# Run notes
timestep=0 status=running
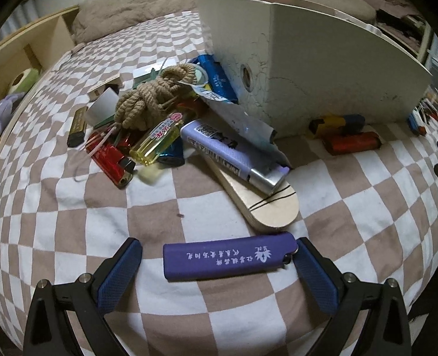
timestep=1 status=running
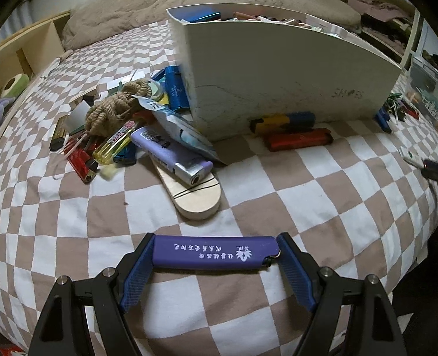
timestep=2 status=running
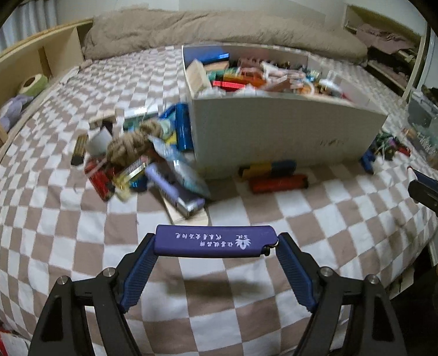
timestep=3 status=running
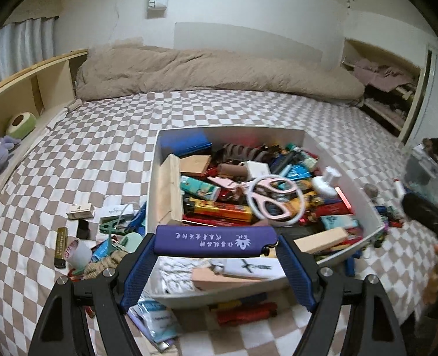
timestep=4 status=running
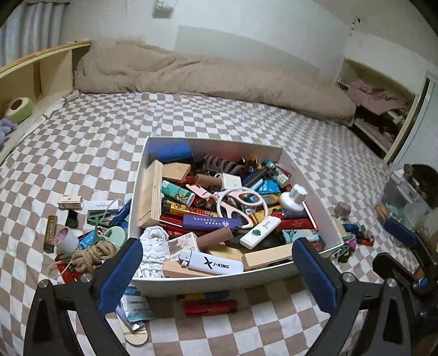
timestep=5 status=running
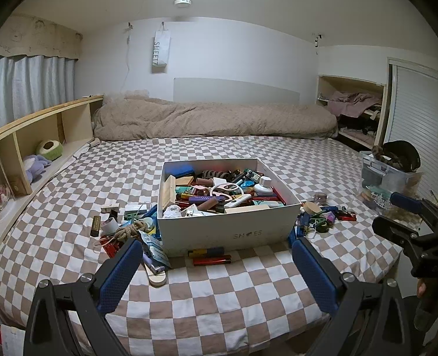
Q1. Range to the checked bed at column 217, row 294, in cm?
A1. approximately 27.3 cm

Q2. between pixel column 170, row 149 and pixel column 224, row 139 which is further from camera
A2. pixel column 224, row 139

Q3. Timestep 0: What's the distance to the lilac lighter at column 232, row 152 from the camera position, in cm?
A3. approximately 11.0 cm

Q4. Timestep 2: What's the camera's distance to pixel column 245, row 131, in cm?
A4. approximately 17.2 cm

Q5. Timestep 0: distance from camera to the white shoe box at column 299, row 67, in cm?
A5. approximately 8.9 cm

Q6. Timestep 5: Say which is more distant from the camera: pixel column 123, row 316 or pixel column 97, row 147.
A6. pixel column 97, row 147

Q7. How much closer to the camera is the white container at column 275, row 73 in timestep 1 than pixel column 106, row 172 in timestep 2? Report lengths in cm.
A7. 8.4 cm

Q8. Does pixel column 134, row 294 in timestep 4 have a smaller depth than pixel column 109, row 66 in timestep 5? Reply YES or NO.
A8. YES

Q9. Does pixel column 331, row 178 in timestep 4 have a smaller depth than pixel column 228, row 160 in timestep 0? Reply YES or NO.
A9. NO

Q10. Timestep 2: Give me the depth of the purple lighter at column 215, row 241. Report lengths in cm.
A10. approximately 10.5 cm

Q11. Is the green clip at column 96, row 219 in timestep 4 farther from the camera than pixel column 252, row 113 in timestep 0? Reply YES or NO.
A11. YES

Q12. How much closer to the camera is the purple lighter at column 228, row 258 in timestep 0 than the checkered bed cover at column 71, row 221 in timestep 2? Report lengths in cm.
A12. 6.7 cm

